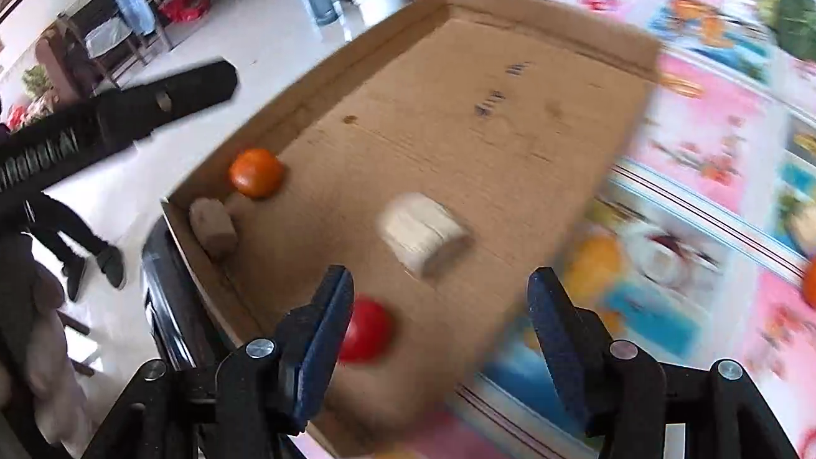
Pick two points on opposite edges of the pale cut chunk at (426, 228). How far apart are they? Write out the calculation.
True size ≈ 3.3 cm
Edge pixels: (397, 258), (446, 208)
Apparent size = √((446 − 397)² + (258 − 208)²) = 70 px
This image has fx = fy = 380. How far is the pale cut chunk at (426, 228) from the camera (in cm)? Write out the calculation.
Distance from the camera = focal length × true size ÷ apparent size = 380 × 3.3 ÷ 70 = 17.9 cm
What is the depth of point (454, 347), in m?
0.159
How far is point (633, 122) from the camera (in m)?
0.228
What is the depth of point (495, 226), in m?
0.195
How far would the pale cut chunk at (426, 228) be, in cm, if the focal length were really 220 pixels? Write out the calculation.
Distance from the camera = focal length × true size ÷ apparent size = 220 × 3.3 ÷ 70 = 10.4 cm
